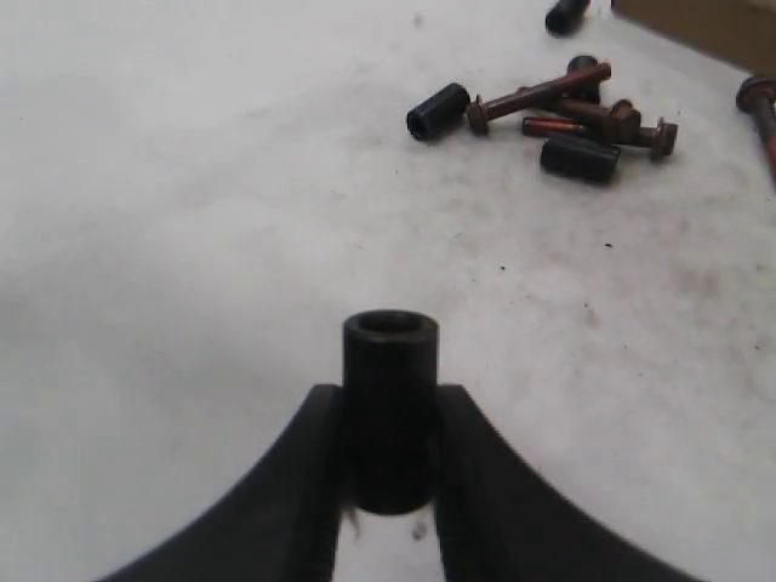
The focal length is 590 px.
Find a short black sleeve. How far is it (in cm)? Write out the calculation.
Location: (391, 369)
Edge pixels: (390, 309), (390, 514)
Size in pixels = 514 - 309 = 205 px
Actual size ≈ 3.7 cm
Distance from the camera = focal length · actual size / size in pixels = 590 · 3.7 / 205 = 10.6 cm
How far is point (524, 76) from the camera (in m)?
0.321
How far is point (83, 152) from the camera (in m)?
0.309
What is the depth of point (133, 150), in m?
0.307
